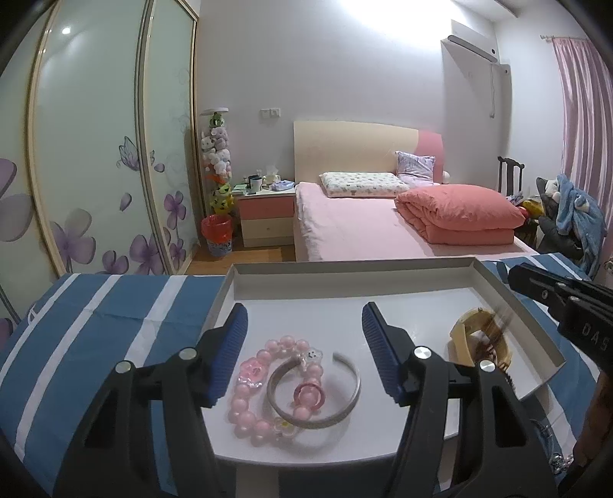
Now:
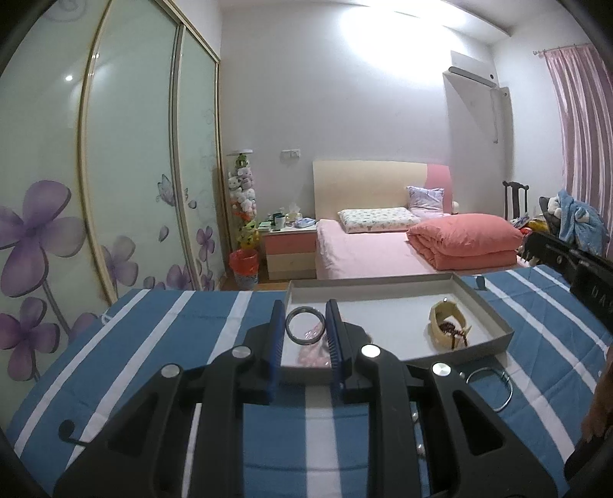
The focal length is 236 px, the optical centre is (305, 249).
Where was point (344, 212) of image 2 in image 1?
[326, 175]
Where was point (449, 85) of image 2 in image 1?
[447, 53]
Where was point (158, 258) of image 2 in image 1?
[119, 229]
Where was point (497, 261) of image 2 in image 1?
[494, 239]
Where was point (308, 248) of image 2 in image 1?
[286, 212]
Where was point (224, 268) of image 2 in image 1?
[197, 235]
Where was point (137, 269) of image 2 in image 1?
[94, 244]
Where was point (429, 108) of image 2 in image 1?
[423, 74]
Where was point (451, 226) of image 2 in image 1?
[446, 196]
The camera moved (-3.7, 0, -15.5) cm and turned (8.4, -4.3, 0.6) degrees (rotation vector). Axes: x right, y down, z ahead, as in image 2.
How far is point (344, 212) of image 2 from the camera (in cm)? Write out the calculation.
In image 1: (326, 175)
Lens distortion: small
Corrected for the turn = (326, 175) rotated by (-8.4, 4.3, -0.6) degrees = (342, 211)
Disparity in x = 342 - 344 = -2 px, too small to triangulate
Depth ≈ 205.0 cm
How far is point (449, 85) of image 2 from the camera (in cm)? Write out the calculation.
In image 1: (447, 53)
Lens distortion: too large to triangulate
Depth ≈ 180.8 cm
